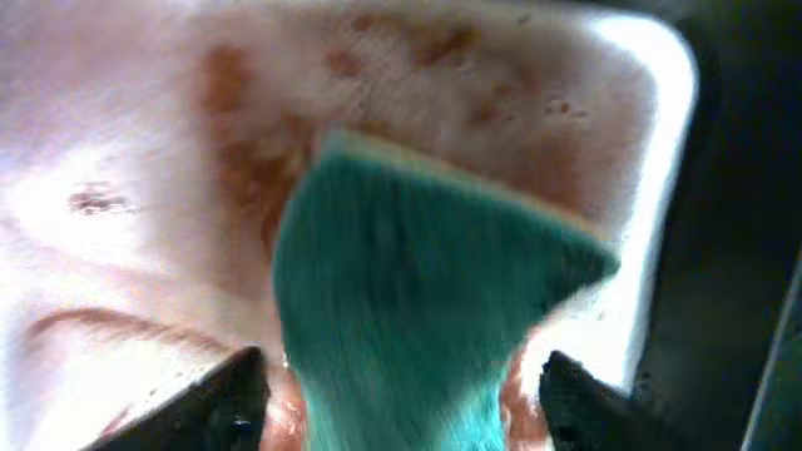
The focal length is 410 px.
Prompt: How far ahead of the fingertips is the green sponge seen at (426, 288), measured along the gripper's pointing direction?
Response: 1.6 cm

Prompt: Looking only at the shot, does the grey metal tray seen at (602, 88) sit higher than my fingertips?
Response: yes

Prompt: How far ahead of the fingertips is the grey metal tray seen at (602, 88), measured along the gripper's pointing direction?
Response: 3.5 cm

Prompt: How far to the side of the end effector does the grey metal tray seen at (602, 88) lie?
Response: right 5.1 cm

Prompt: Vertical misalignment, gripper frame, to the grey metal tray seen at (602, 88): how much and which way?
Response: up 5.9 cm

